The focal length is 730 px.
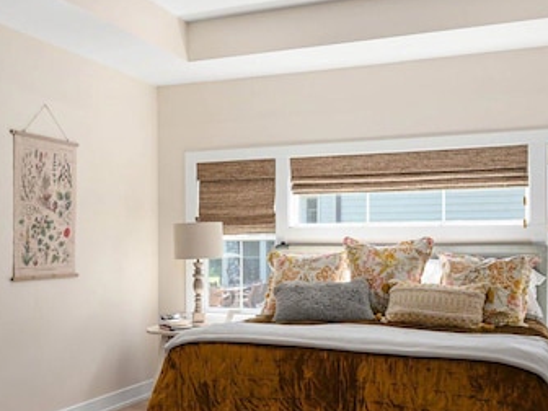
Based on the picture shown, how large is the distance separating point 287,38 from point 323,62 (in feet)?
1.45

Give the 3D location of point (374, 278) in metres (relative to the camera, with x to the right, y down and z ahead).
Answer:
(0.65, 0.48, 4.84)

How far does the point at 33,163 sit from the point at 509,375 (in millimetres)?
3032

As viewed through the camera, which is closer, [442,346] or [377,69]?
[442,346]

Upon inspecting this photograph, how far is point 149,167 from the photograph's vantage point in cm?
602

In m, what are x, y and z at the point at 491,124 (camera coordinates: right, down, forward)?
(1.49, -0.55, 5.30)

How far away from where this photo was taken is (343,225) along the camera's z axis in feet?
18.5

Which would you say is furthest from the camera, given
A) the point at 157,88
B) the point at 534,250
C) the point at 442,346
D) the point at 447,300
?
the point at 157,88

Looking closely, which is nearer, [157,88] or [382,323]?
[382,323]

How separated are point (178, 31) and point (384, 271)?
2.22 m

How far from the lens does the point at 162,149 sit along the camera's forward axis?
6.14 metres

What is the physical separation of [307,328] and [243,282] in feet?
7.20

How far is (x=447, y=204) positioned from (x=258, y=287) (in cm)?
158

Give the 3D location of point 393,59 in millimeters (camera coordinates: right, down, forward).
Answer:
(845, -1038, 5435)

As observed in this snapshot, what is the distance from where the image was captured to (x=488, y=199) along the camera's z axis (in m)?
5.37

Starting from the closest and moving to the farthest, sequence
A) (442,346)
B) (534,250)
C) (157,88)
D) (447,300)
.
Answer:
1. (442,346)
2. (447,300)
3. (534,250)
4. (157,88)

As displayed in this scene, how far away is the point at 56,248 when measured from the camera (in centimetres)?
474

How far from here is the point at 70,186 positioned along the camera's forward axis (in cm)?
492

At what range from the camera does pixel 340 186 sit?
5.65 m

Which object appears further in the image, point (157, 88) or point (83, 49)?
point (157, 88)

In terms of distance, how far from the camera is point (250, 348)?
358 centimetres

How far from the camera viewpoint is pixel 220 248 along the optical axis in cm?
541

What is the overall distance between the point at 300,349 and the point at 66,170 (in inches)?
89.0
